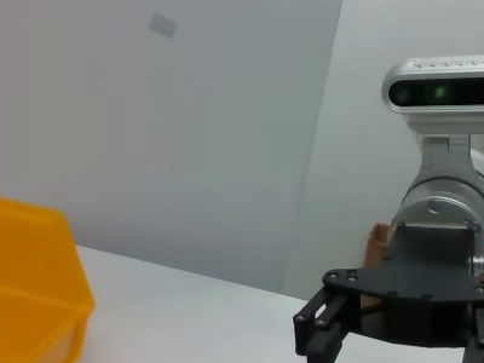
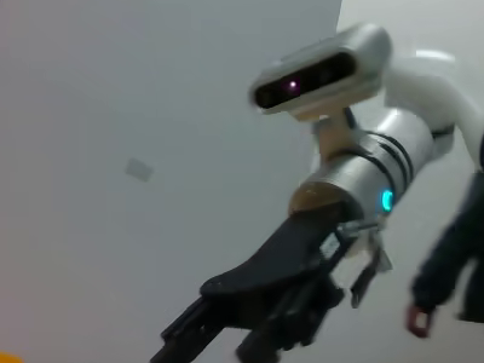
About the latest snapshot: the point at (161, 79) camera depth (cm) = 87.8
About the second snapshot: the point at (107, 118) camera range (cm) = 87.3
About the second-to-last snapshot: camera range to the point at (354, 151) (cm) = 263.3
